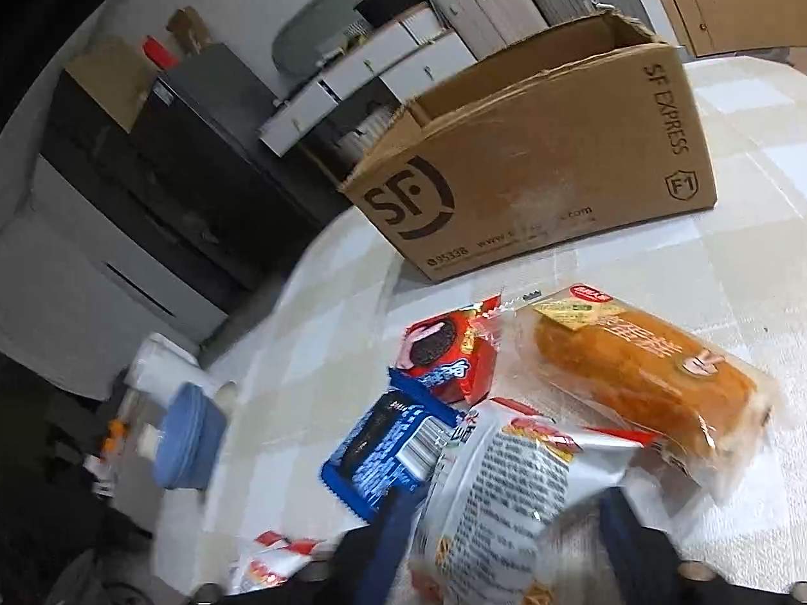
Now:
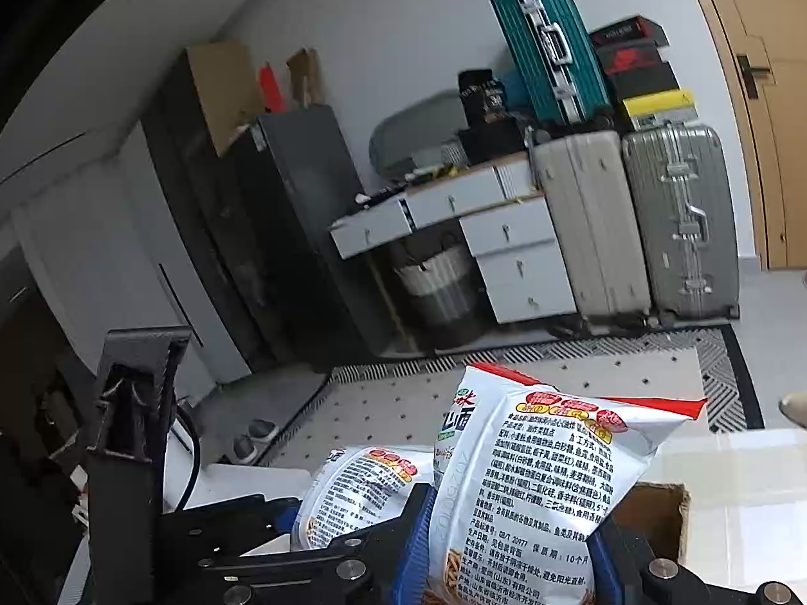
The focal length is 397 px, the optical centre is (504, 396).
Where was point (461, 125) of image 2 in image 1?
[356, 0]
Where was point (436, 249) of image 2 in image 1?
[364, 115]
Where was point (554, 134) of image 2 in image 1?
out of view
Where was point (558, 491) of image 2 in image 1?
moved
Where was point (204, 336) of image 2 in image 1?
[173, 307]
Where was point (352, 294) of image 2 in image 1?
[299, 188]
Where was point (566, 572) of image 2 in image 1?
moved
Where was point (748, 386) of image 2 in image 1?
hidden
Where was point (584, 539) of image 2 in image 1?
on the gripper
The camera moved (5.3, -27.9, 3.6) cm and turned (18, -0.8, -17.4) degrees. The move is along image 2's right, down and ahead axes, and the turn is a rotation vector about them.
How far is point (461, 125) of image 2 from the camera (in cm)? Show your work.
In image 1: (356, 0)
Lens distortion: too large to triangulate
Depth by eye ≈ 172.2 cm
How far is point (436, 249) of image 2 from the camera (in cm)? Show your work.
In image 1: (364, 115)
Lens distortion: too large to triangulate
Depth by eye ≈ 193.5 cm
